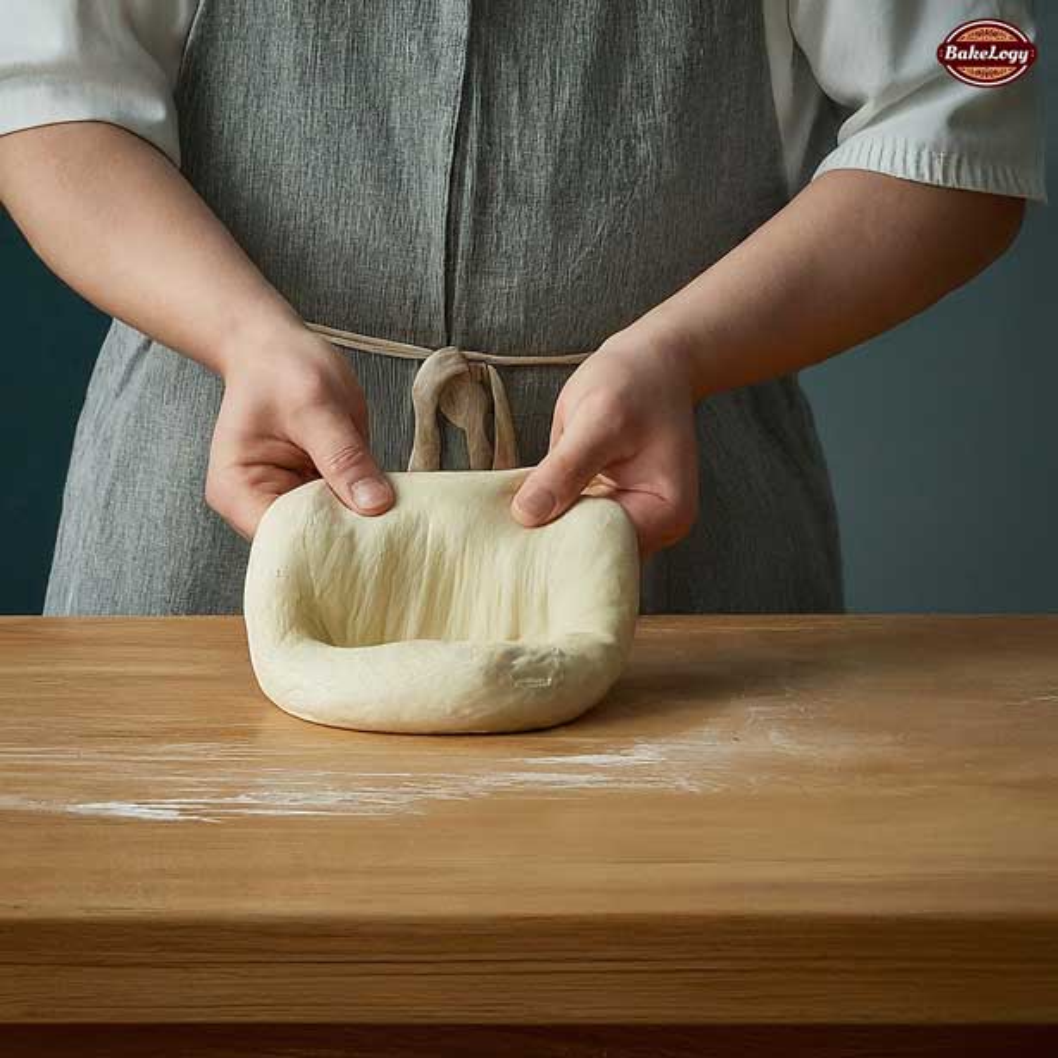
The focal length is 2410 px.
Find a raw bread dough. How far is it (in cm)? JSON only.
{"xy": [438, 609], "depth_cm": 138.0}
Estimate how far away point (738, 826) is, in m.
1.149
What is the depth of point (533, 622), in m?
1.378
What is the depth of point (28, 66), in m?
1.549
